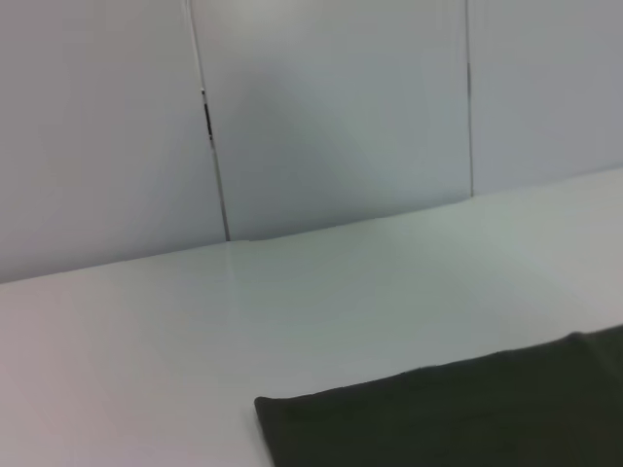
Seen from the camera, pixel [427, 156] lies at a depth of eighty-five centimetres.
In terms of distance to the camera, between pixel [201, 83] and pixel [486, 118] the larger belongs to pixel [486, 118].
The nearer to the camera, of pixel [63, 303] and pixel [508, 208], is pixel [63, 303].
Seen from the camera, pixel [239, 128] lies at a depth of seventy-six centimetres.
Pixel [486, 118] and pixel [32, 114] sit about sixty centimetres from each other.
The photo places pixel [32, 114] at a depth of sixty-nine centimetres.
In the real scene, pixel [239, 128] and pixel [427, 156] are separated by twenty-seven centimetres, point to point.
